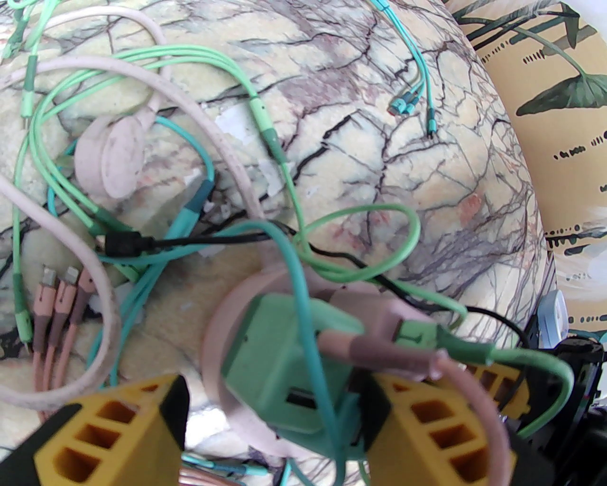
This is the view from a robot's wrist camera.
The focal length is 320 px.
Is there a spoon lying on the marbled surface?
No, there isn't.
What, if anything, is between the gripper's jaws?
A mint-green plastic plug block is between the jaws, though it isn't clear whether they are gripping it.
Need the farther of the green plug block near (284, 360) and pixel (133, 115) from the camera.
Pixel (133, 115).
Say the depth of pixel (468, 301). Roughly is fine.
Around 25 centimetres.
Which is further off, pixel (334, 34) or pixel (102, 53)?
Pixel (334, 34).
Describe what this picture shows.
A gripper with yellow and black fingers reaches toward a mint-green plug block on a round pink base, among tangled green, teal, pink and black cables on a marbled surface.
